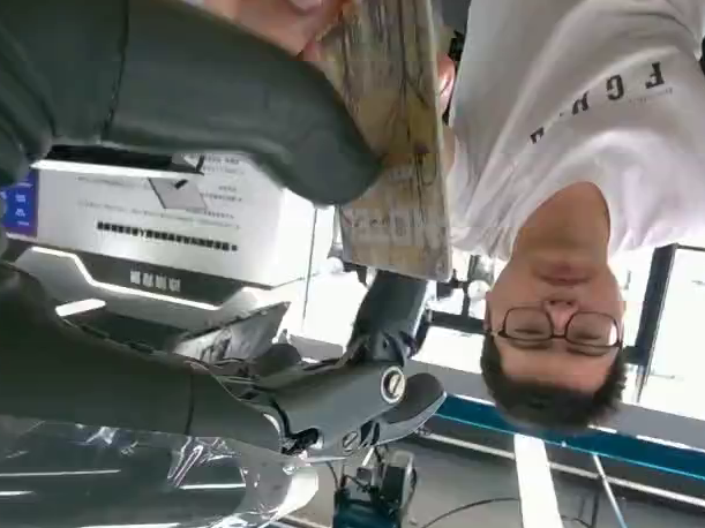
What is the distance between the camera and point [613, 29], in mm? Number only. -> 682
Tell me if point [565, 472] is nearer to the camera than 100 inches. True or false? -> false
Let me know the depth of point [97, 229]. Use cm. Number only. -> 523.9
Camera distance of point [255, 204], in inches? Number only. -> 193.7
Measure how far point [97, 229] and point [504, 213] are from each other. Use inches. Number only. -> 211.2
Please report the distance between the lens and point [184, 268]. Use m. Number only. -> 5.077
